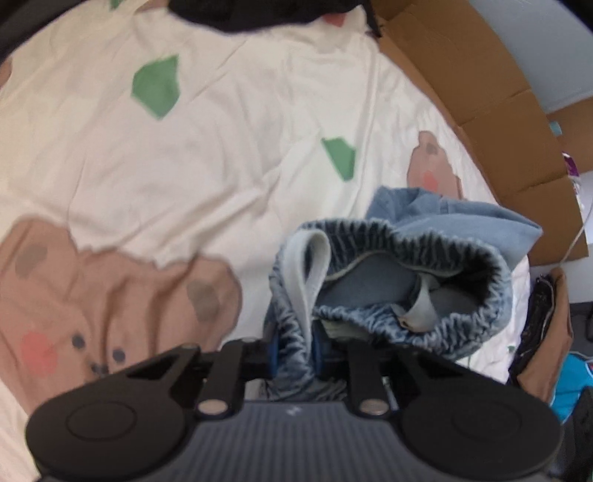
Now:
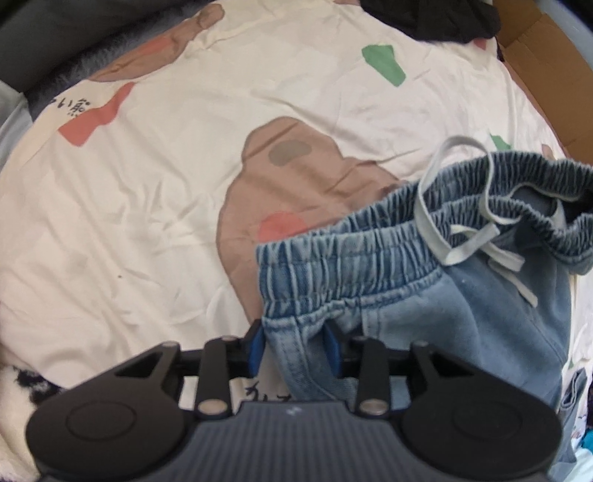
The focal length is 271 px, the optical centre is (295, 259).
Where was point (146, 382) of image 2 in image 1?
on the gripper
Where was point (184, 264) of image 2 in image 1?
out of view
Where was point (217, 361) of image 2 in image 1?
on the gripper
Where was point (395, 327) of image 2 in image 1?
hidden
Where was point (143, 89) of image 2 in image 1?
out of view
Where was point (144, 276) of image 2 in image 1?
out of view
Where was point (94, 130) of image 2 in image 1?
out of view
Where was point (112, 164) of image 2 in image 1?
out of view
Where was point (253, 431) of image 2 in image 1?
on the gripper
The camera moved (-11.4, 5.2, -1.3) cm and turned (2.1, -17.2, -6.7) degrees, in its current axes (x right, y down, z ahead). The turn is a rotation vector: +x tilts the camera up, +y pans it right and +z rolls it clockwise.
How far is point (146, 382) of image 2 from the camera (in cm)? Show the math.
Same point in image 1: it moves with the camera, so can't triangulate
Depth ≈ 5.8 cm
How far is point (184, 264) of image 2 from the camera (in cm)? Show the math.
Same point in image 1: out of view, so can't triangulate
Depth ≈ 15.7 cm
